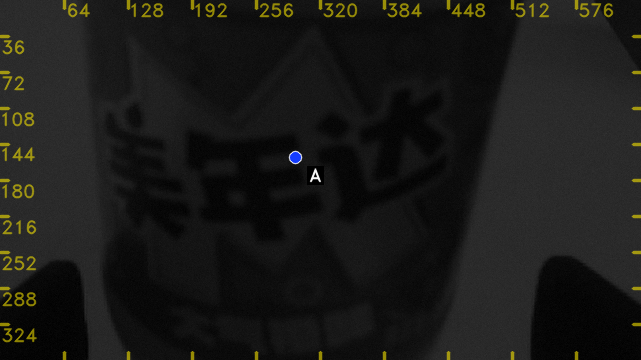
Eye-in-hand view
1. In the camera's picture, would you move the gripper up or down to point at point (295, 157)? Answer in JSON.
{"result": "up"}
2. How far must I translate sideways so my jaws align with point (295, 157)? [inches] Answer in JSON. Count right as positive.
{"right_in": -0.1}
